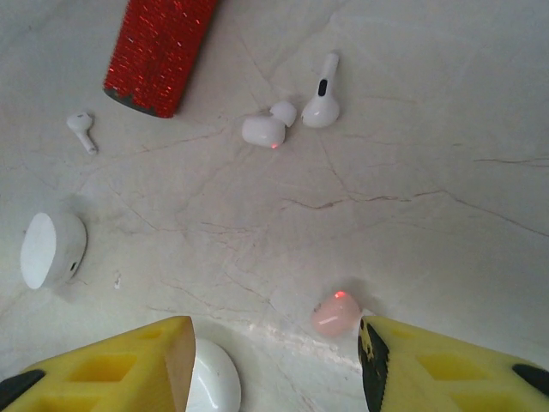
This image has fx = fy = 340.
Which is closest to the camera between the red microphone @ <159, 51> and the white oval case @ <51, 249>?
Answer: the red microphone
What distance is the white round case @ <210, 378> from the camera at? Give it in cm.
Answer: approximately 16.1 cm
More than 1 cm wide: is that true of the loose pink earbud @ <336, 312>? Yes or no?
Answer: yes
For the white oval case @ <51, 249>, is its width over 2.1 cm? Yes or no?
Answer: yes
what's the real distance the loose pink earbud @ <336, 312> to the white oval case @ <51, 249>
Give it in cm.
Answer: approximately 19.6 cm
